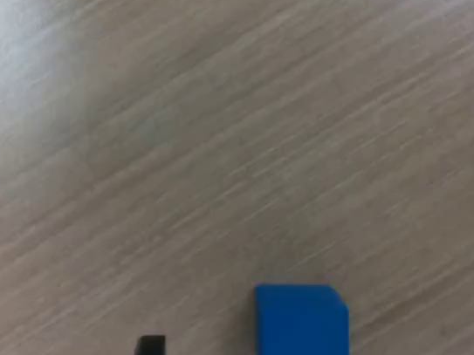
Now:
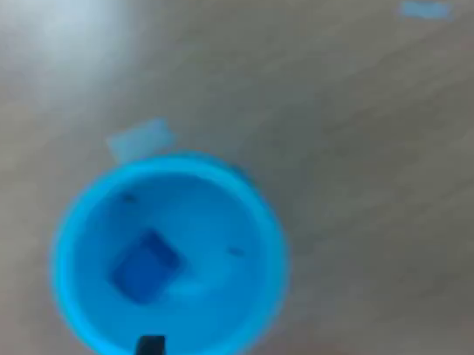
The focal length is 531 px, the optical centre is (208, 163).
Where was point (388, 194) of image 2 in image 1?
out of view
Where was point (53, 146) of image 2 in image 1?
out of view
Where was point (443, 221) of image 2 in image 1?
out of view
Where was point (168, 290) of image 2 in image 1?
out of view
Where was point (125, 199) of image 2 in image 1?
out of view
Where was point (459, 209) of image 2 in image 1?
out of view
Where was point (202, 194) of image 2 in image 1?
out of view
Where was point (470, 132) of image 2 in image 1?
out of view
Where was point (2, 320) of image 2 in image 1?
out of view
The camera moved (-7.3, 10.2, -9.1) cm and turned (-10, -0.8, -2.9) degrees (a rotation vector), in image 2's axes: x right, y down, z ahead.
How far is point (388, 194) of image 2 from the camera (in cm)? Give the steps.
Match in image 1: out of view, so can't triangulate
Depth ~ 30.0 cm
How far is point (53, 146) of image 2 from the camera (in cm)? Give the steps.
Match in image 1: out of view, so can't triangulate
Depth ~ 30.0 cm
